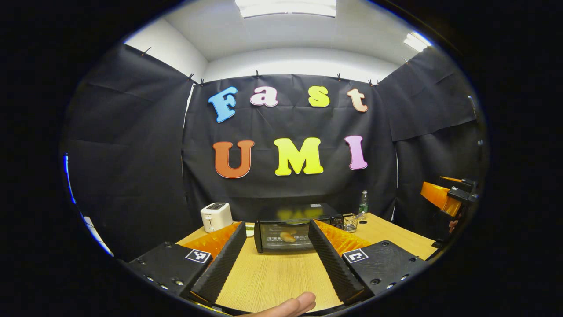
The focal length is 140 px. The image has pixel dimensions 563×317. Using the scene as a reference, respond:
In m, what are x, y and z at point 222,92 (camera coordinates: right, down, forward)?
(-0.488, -0.685, 1.014)

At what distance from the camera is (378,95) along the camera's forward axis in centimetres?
92.1

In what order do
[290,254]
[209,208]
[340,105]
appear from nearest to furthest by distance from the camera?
1. [290,254]
2. [209,208]
3. [340,105]

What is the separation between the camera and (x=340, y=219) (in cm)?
41.6

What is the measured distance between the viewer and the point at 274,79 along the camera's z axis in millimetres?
1050

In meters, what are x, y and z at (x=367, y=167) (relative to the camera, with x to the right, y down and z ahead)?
(0.674, 0.054, 0.918)

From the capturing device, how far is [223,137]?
38.13 inches

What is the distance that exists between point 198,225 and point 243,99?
1.186 m

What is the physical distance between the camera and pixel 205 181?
2.907 ft

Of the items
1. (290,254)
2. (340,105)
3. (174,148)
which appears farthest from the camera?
(340,105)

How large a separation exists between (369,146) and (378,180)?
12.33 inches

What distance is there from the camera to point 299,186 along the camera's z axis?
35.50 inches

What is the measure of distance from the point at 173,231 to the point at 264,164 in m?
0.866

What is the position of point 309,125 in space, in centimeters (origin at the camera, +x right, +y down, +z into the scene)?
(22.6, -30.2, 99.2)

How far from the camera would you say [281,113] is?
1.001 metres

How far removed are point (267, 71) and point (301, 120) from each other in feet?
2.285

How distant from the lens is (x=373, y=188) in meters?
0.879

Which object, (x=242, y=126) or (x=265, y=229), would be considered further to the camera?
(x=242, y=126)

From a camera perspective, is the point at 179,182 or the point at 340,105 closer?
the point at 179,182

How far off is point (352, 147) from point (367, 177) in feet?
0.946

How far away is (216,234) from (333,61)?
6.005 feet

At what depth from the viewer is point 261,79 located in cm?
105.3
